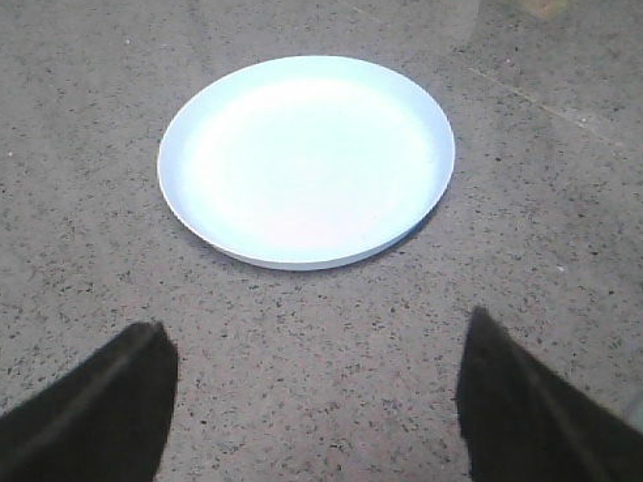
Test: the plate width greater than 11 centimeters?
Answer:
Yep.
